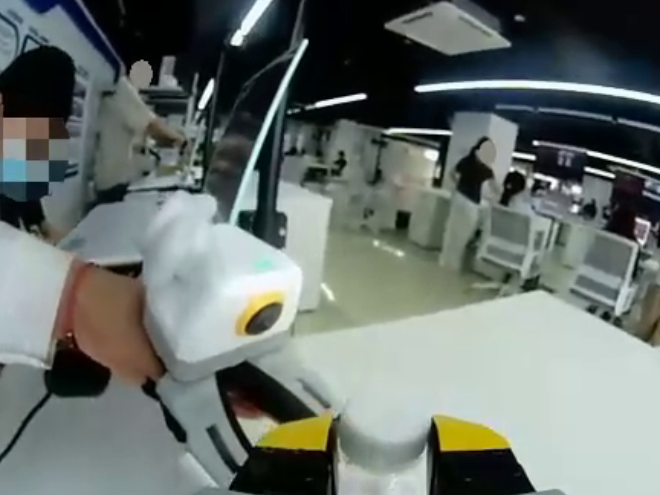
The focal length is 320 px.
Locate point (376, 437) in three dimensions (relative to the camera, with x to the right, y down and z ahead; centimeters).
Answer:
(1.3, 6.1, 9.0)

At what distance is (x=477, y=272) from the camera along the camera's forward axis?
3.21 metres

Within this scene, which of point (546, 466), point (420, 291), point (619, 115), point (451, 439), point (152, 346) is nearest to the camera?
point (451, 439)

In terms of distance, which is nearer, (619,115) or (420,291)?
(420,291)

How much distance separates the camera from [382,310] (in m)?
2.21

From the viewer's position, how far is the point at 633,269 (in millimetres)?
1541

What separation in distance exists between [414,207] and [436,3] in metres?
2.70

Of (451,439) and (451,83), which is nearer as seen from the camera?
(451,439)

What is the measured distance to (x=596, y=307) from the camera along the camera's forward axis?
169.6 centimetres

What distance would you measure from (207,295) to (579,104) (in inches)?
218.87

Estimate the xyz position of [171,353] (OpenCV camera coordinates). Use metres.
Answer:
(-0.072, 0.045, 0.126)

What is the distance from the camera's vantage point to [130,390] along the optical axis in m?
0.29

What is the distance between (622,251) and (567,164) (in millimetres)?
1403

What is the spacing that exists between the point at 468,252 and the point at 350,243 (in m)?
1.38

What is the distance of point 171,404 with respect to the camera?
0.410ft

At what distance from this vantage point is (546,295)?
2.418 feet

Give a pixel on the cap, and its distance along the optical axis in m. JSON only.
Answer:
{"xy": [381, 443], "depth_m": 0.089}

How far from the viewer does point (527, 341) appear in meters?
0.49
